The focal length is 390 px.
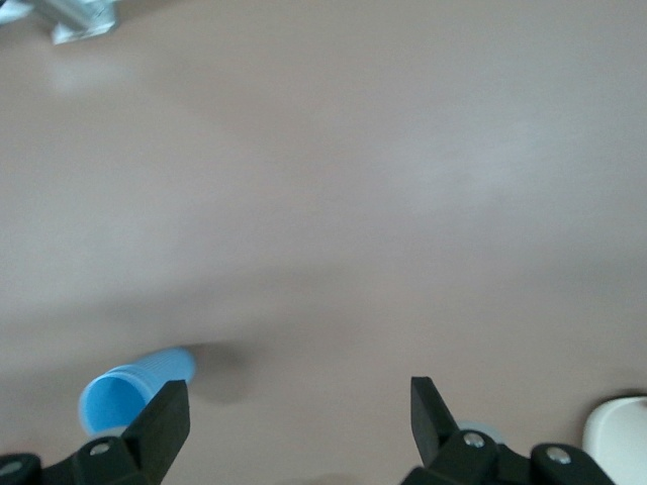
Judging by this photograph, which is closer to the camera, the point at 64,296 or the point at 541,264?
the point at 541,264

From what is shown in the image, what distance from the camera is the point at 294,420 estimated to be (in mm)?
526

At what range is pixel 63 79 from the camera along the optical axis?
1.721 feet

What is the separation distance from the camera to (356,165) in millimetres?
493

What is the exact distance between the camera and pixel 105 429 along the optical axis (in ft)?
1.33

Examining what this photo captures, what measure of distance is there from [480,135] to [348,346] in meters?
0.31

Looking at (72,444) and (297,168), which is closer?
(297,168)

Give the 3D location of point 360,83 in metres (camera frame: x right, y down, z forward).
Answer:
(0.043, -0.200, 0.486)

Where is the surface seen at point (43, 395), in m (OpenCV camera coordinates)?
(-0.410, 0.220, 0.563)

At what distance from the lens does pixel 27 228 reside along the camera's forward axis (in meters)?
0.55

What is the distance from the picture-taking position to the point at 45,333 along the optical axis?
0.56 metres

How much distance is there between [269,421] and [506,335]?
1.090ft

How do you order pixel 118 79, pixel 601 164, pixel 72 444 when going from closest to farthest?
1. pixel 601 164
2. pixel 118 79
3. pixel 72 444

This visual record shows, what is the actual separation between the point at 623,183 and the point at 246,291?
48.4cm

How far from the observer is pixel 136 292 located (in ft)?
1.75

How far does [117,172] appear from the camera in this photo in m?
0.53

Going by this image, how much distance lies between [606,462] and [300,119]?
0.55 meters

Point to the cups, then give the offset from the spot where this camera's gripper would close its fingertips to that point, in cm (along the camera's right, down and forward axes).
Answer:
(125, 389), offset (-22.3, 11.0, 28.8)
